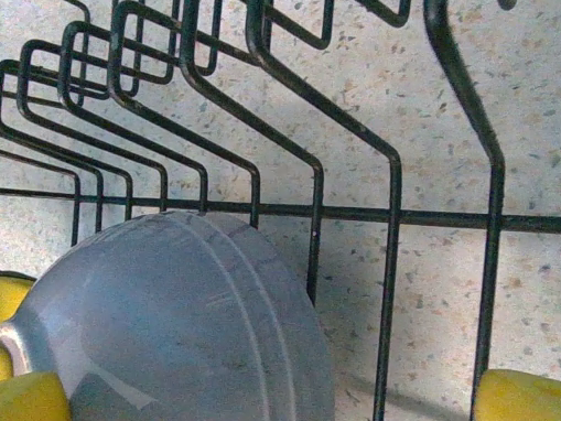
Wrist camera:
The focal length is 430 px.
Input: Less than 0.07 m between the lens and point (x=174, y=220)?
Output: no
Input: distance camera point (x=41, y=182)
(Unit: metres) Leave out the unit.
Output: 0.31
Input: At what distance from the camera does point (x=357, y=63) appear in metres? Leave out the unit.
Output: 0.16
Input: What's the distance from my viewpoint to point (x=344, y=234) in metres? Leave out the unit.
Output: 0.16
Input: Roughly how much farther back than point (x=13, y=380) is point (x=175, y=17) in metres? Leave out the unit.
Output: 0.14
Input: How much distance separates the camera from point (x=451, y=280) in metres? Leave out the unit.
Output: 0.14
